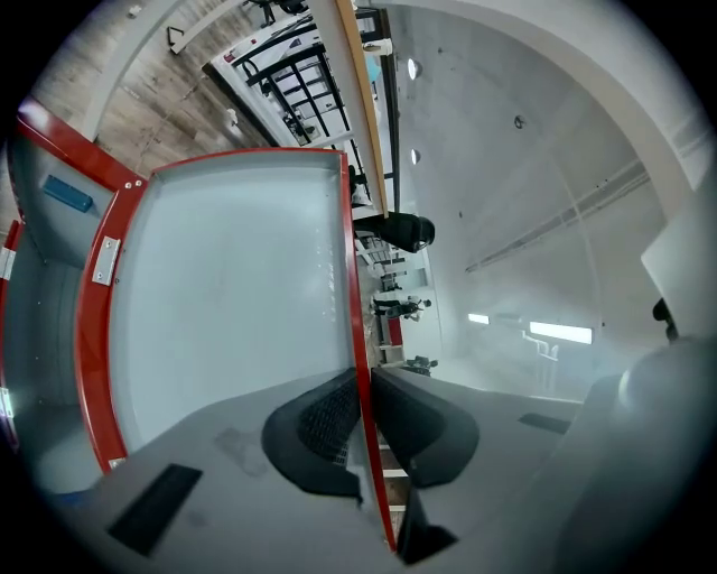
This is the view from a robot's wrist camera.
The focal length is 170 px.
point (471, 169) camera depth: 11 ft
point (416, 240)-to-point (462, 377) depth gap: 8 ft
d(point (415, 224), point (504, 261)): 12 ft
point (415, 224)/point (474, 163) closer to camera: point (415, 224)
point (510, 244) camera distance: 9 ft
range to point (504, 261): 11 ft
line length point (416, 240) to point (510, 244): 11 ft
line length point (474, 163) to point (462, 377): 18 ft
